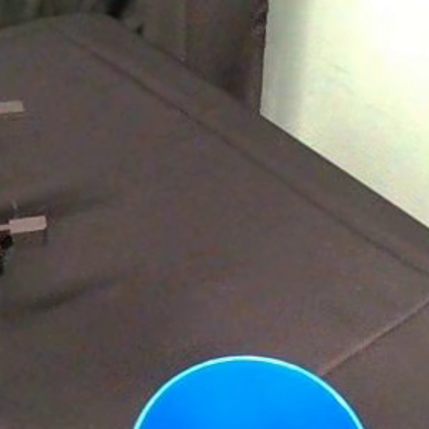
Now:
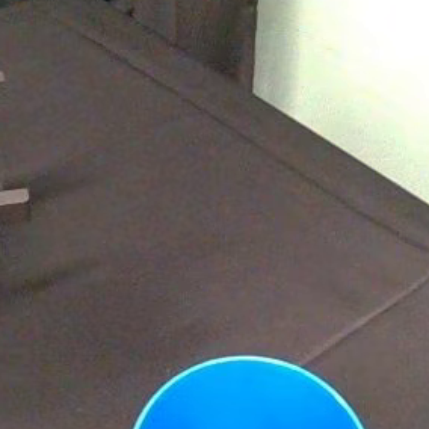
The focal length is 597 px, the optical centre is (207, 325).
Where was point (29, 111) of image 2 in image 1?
[42, 129]
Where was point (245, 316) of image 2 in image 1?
[250, 337]
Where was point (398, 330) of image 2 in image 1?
[397, 352]
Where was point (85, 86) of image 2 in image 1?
[97, 105]
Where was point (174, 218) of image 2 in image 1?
[183, 238]
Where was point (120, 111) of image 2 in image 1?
[130, 130]
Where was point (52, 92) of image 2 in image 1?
[64, 111]
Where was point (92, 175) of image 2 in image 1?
[104, 195]
